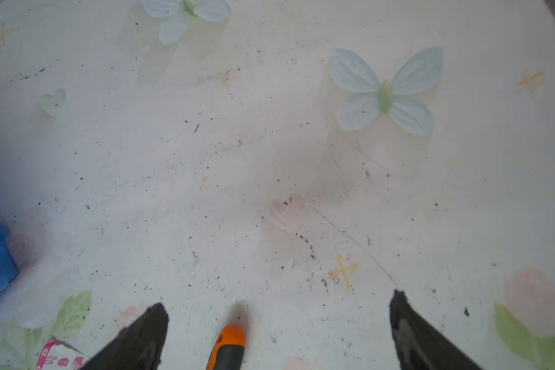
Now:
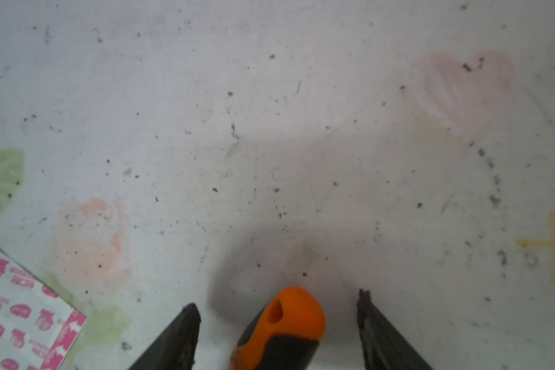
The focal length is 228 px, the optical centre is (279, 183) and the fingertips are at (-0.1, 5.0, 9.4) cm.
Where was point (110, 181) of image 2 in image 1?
[137, 294]
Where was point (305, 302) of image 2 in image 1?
[236, 329]
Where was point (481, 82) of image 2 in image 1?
[293, 207]
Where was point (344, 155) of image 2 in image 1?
[245, 253]
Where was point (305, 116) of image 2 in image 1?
[224, 239]
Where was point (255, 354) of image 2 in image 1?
[213, 360]
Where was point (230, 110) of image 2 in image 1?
[191, 245]
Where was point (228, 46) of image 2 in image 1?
[186, 217]
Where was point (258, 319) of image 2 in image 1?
[215, 344]
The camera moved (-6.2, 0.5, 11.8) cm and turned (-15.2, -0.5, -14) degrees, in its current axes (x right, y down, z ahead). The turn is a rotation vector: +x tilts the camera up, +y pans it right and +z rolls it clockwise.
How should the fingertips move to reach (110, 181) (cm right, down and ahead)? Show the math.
In image 1: (137, 294)
Lens distortion: small, but non-square pixels can throw off triangulation
Depth by eye ~ 10.6 cm
Right of the camera = (x - centre x) * depth / focal length = (110 - 279) * 10.6 / 228 = -7.9 cm
Down from the camera = (y - centre y) * depth / focal length = (181 - 183) * 10.6 / 228 = -0.1 cm
Offset = (right, down, depth) - fingertips = (-7.9, -0.1, 10.6) - (-0.1, 5.0, 9.4) = (-7.8, -5.1, 1.2) cm
Between the fingers? no
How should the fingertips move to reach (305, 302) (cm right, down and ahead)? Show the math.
In image 1: (236, 329)
Lens distortion: small
Corrected for the turn = (236, 329) rotated by (15.2, 0.5, 14) degrees = (219, 243)
Parallax in x = 219 - 305 = -86 px
Pixels from centre = 219 - 279 = -60 px
Depth = (focal length * move right - pixels from centre * move ahead) / parallax = (228 * (-6.2) - (-60) * 11.8) / (-86) = (-1413.6 - (-708)) / (-86) = -705.6 / (-86) = 8.2 cm
Right of the camera ~ 0.9 cm
Down from the camera ~ 4.0 cm
Offset = (right, down, depth) - fingertips = (0.9, 4.0, 8.2) - (-0.1, 5.0, 9.4) = (1.0, -1.0, -1.2) cm
Between the fingers? maybe
